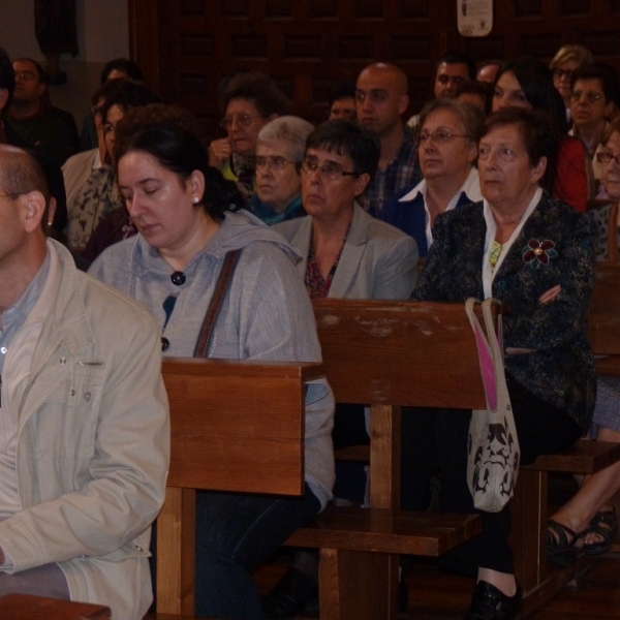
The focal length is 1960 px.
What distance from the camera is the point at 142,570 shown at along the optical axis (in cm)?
374

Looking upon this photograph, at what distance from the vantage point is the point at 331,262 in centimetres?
676

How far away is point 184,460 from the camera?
173 inches

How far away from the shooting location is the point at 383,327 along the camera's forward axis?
219 inches

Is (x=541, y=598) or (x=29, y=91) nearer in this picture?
(x=541, y=598)

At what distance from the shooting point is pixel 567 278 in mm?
6009

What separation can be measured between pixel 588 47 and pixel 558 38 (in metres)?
0.28

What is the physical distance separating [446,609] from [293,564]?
0.50 meters

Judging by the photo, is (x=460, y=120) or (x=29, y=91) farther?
(x=29, y=91)

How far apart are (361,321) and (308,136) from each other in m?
1.69

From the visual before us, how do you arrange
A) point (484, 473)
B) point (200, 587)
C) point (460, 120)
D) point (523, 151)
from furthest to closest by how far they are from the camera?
point (460, 120) → point (523, 151) → point (484, 473) → point (200, 587)

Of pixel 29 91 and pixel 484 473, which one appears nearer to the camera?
pixel 484 473

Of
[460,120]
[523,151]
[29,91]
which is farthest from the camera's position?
[29,91]

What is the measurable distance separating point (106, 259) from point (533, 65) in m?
4.53

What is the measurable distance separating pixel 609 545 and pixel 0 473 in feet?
11.9

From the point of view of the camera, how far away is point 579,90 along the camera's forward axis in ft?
34.7

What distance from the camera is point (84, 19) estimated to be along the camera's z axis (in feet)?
47.4

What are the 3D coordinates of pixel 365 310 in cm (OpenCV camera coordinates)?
(16, 0, 557)

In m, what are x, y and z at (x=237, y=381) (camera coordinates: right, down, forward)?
(-0.16, 0.16, 4.30)

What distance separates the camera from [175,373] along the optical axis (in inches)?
173

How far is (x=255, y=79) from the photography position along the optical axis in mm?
9318

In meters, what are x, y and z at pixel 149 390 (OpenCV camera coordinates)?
(-0.30, 0.15, 3.63)

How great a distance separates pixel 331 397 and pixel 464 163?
2972mm
